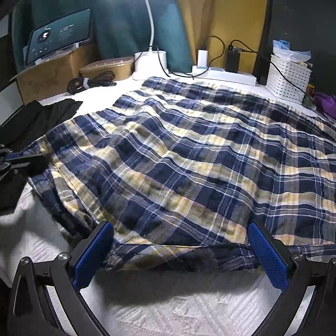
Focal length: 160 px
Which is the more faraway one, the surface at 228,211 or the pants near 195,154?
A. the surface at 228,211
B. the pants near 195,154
B
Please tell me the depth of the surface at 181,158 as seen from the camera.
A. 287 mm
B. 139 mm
B
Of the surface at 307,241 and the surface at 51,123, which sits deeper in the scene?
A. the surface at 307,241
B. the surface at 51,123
B
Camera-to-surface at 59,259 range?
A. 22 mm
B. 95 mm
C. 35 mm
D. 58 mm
D
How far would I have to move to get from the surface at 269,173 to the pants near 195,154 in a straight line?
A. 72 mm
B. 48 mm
A
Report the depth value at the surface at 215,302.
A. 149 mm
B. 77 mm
B
